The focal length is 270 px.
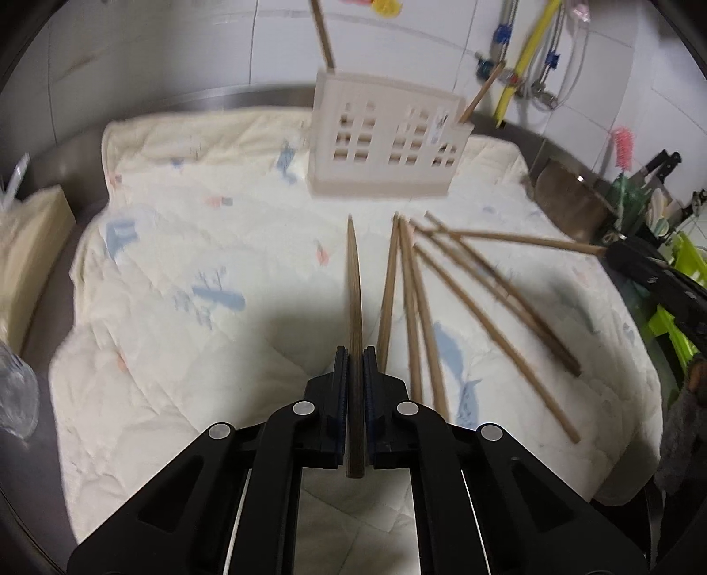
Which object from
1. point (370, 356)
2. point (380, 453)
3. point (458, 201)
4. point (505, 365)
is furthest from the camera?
point (458, 201)

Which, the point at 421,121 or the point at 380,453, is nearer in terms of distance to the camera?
the point at 380,453

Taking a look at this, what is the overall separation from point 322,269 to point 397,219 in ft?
0.36

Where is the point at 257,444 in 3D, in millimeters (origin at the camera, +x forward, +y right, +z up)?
(68, -30, -48)

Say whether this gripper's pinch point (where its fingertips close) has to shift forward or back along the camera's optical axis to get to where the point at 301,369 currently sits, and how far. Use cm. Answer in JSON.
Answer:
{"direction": "forward", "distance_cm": 3.5}

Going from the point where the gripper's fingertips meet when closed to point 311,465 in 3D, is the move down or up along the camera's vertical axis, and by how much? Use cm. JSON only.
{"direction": "down", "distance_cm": 1.8}

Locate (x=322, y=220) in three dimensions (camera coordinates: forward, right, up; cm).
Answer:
(26.8, -3.4, 6.6)

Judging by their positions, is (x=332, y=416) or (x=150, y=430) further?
(x=150, y=430)

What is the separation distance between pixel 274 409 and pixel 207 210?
0.705 feet

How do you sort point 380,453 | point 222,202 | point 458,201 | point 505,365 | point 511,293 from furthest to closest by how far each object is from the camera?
point 458,201
point 222,202
point 511,293
point 505,365
point 380,453

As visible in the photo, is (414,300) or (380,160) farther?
(380,160)

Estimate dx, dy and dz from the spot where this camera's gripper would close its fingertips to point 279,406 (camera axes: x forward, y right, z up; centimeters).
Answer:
(1.6, -4.5, -3.7)

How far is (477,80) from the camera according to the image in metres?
0.35

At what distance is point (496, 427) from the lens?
0.07 metres

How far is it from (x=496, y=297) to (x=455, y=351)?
0.268 feet

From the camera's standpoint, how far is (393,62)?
303 mm

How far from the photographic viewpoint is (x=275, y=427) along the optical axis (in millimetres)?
69

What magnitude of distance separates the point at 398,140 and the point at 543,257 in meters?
0.24

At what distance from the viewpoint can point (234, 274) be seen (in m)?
0.20

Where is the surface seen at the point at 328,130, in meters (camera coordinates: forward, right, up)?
(0.238, -0.028, 0.153)

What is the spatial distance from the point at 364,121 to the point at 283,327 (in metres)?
0.21

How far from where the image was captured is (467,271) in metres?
0.25

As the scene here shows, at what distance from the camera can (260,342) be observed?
0.565 feet

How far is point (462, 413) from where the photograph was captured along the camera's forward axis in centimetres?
15.9

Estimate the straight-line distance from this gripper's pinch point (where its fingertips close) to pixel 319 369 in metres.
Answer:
0.05

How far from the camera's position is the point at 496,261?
0.893 feet

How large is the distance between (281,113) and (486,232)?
299 mm
